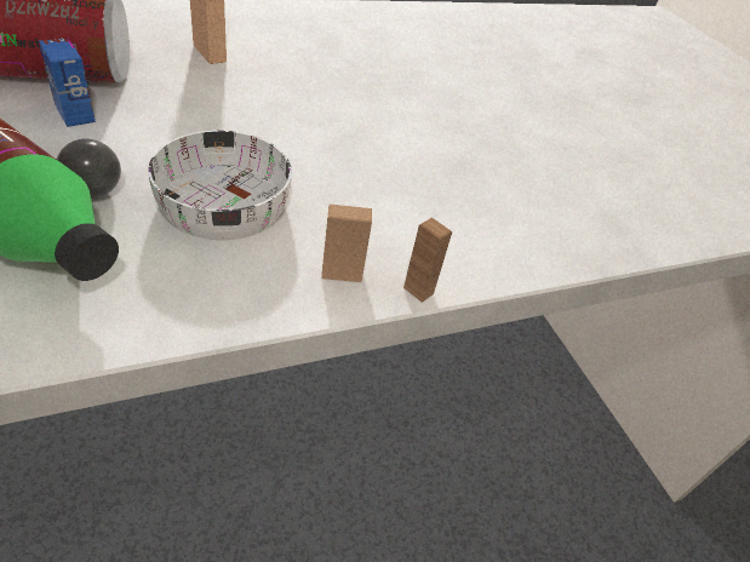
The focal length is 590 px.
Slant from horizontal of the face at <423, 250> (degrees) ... 90
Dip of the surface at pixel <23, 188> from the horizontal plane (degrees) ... 32
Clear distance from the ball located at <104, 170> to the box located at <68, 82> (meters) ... 0.069
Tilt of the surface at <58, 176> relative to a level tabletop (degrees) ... 40
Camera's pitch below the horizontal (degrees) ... 45
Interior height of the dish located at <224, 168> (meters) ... 0.027
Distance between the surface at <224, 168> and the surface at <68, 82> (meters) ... 0.132
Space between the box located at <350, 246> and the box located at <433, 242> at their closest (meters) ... 0.028
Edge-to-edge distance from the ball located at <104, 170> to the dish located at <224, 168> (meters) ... 0.021
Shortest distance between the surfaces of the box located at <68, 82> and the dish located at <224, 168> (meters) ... 0.095
